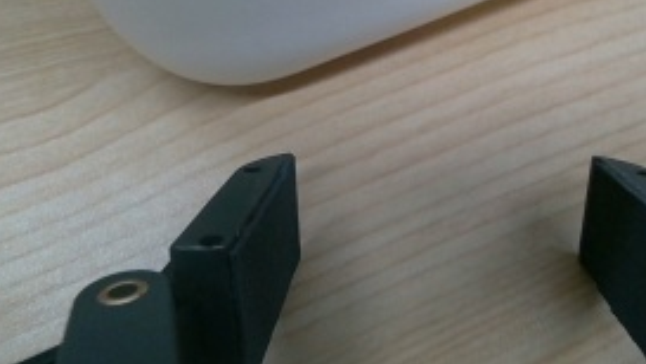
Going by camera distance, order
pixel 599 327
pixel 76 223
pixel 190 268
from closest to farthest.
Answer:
pixel 190 268 → pixel 599 327 → pixel 76 223

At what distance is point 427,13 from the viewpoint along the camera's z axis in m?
0.120

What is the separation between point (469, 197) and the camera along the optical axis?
0.112m

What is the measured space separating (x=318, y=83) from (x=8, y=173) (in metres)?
0.074

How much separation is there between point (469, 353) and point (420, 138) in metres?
0.050

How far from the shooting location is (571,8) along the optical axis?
0.441ft

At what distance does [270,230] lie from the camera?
0.080 meters

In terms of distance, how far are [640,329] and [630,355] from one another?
2.5cm

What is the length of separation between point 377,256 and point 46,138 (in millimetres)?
85

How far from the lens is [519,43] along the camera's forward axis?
5.14 inches

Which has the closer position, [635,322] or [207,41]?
[635,322]

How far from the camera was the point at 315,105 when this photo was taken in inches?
5.05

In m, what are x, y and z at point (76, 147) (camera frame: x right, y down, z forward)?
(-0.057, -0.008, 0.130)

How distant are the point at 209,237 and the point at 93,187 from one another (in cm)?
6.6

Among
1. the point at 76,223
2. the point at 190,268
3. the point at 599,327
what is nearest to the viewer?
the point at 190,268

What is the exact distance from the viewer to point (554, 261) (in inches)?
4.06

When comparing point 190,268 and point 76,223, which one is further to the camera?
point 76,223

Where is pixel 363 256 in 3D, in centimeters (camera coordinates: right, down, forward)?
(0.9, 1.6, 10.9)

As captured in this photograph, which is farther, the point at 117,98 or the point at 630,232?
the point at 117,98

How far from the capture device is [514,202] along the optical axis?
4.34 inches

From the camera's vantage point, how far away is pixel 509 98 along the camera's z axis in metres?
0.123

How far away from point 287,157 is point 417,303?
0.131 ft

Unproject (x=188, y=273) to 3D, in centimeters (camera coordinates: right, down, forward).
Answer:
(-1.7, 1.1, 6.8)
